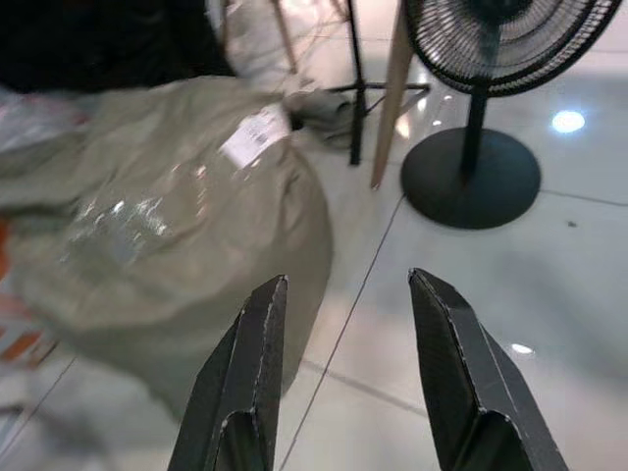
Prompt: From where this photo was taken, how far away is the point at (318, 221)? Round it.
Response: 67 centimetres

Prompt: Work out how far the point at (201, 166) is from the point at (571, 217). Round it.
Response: 75 centimetres

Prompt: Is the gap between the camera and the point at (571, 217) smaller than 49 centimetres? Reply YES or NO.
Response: NO

